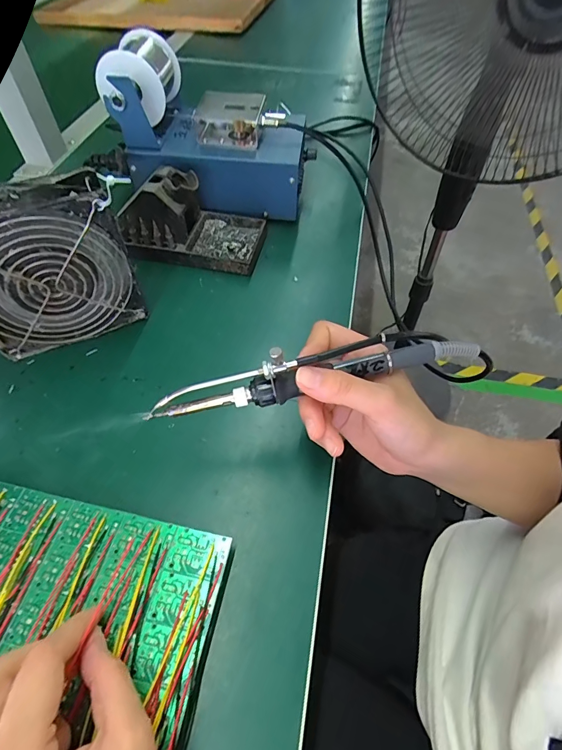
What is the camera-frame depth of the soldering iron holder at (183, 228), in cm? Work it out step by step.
Opposite edges: (119, 211), (266, 235)
True size parallel to the image plane: about 14.8 cm
Apparent size = sqrt((266 - 119)^2 + (235 - 211)^2) = 149 px
Focal length: about 400 px
Distance = focal length * true size / apparent size = 400 * 14.8 / 149 = 39.7 cm
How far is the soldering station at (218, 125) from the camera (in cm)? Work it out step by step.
Opposite edges: (94, 78), (301, 193)
True size parallel to the image plane: about 25.3 cm
Apparent size = sqrt((301 - 94)^2 + (193 - 78)^2) = 237 px
Distance = focal length * true size / apparent size = 400 * 25.3 / 237 = 42.7 cm
